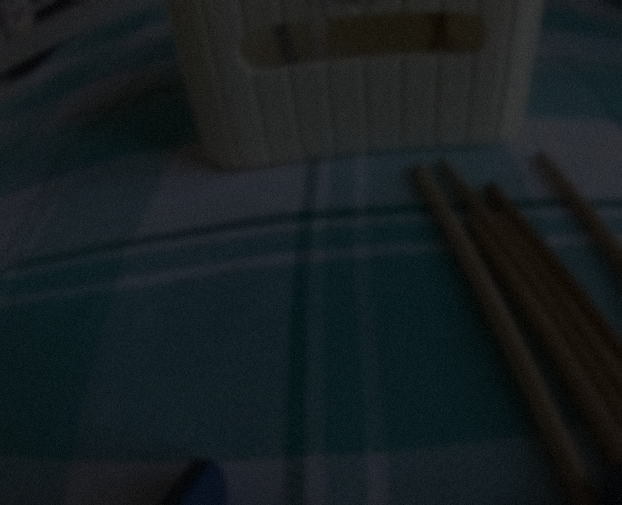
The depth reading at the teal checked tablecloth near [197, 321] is 15.1 centimeters.
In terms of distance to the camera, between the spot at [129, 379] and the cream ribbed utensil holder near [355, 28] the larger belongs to the cream ribbed utensil holder near [355, 28].
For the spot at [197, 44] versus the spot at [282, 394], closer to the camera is the spot at [282, 394].
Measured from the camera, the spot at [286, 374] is 12.9 centimeters away.
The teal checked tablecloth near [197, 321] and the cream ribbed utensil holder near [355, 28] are 12.3 centimeters apart.
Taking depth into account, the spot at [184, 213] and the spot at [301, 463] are 12.4 centimeters apart.
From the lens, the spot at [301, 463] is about 10.9 centimeters away.
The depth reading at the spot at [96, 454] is 12.1 centimeters.
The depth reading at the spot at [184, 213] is 19.5 centimeters.
